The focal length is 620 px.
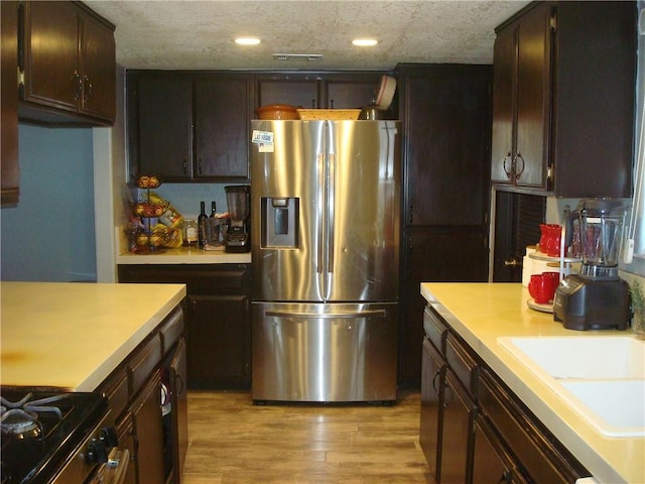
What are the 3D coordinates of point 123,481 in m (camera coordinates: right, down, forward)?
(-0.57, 0.68, 1.77)

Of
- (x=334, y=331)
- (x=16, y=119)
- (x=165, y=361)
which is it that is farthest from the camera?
(x=334, y=331)

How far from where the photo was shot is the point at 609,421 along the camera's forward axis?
163cm

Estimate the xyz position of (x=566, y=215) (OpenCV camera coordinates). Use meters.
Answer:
(0.94, -0.10, 2.38)

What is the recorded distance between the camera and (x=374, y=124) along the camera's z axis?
3570 millimetres

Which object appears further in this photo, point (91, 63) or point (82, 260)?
point (82, 260)

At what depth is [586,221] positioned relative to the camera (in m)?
2.19

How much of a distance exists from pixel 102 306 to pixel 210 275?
149 cm

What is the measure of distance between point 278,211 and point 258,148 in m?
0.38

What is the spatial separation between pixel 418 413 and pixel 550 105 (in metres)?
2.09

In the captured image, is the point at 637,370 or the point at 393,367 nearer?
the point at 637,370

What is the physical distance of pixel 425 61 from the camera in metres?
3.75

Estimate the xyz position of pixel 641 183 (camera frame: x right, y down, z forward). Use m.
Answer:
(1.12, -0.21, 2.18)

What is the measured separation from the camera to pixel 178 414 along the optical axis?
8.52 ft

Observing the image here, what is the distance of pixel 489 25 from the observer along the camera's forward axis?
288cm

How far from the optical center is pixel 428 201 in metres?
3.91

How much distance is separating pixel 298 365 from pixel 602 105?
7.36ft

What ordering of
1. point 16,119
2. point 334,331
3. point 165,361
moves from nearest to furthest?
1. point 16,119
2. point 165,361
3. point 334,331

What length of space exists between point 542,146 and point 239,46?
1790 mm

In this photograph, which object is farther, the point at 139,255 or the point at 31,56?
the point at 139,255

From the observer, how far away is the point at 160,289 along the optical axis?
2713 millimetres

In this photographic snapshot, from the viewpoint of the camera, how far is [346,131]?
11.7ft

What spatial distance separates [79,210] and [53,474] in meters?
3.11
